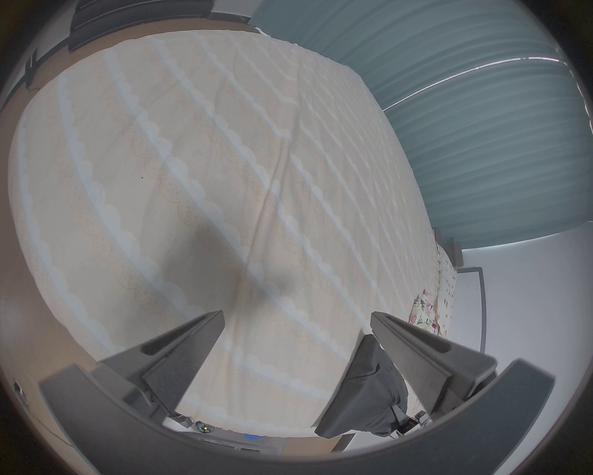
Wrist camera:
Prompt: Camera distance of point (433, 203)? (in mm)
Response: Close to 1264 mm.

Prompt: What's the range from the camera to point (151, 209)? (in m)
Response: Somewhere near 0.106 m.

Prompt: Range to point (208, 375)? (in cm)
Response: Roughly 11.0 cm.

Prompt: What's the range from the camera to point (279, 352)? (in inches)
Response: The depth is 6.3 in.

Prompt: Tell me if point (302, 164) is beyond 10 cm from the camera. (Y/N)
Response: Y

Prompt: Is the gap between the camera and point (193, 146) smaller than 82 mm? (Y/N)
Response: N

